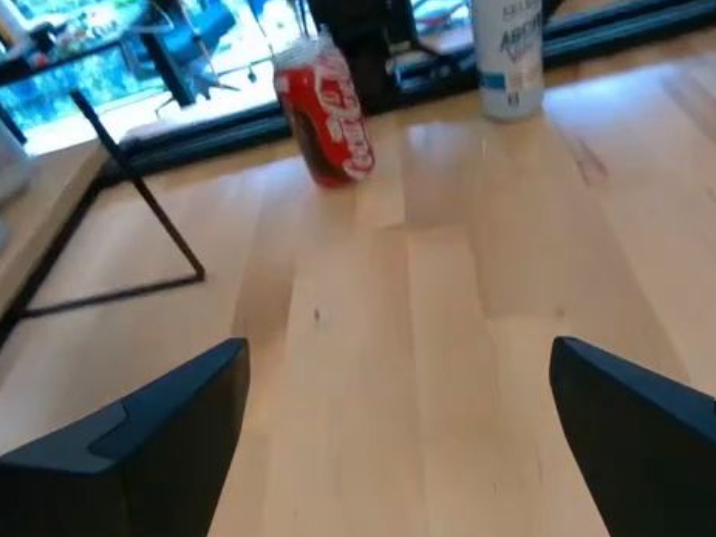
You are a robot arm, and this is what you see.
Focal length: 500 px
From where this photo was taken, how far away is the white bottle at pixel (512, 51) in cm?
~42.3 cm
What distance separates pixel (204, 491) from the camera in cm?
~8.3 cm
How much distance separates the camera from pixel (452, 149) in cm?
~46.8 cm
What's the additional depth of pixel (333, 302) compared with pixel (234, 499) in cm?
~8.6 cm
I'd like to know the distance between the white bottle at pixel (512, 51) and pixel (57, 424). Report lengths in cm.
~46.7 cm
